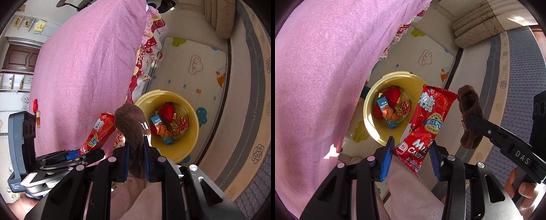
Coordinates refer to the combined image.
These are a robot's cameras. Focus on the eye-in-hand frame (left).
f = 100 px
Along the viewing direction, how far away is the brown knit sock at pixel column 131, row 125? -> 10.8 centimetres
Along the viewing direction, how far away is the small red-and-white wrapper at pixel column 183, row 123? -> 53.9 centimetres
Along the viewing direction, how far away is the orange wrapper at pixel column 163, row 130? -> 51.9 centimetres
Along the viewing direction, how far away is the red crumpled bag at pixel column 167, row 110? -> 55.3 centimetres
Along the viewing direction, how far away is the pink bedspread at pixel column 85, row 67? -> 22.3 centimetres
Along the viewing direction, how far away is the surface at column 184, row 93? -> 56.8 centimetres
